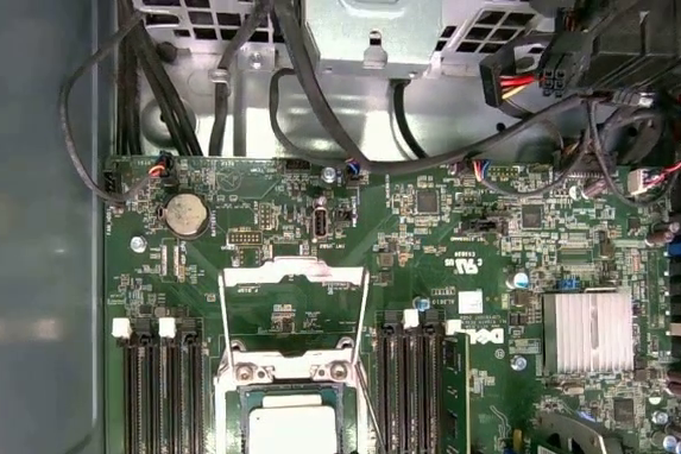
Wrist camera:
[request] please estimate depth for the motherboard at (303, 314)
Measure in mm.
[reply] I'd estimate 238 mm.
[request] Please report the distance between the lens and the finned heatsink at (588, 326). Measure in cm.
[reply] It's roughly 24.5 cm from the lens.
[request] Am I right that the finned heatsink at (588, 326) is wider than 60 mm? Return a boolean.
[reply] false
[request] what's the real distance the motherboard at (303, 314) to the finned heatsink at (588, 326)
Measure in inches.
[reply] Around 5.9 in, point to point.
